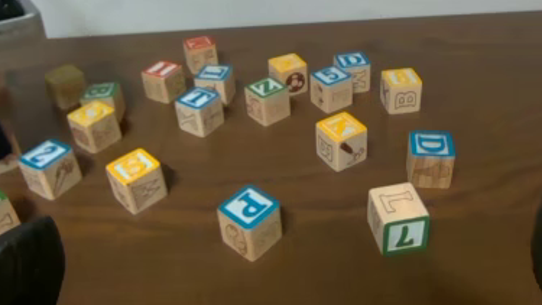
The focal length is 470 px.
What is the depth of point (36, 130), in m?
0.44
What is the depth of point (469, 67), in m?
0.51
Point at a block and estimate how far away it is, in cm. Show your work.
Position in the image: (249, 211)
Endpoints: (229, 198), (271, 244)
Span in pixels = √((271 − 229)² + (244 − 198)²) = 62 px
Actual span ≈ 4.0 cm
Depth = focal length × actual span / span in pixels = 470 × 4.0 / 62 = 30.3 cm
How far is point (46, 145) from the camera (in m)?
0.37
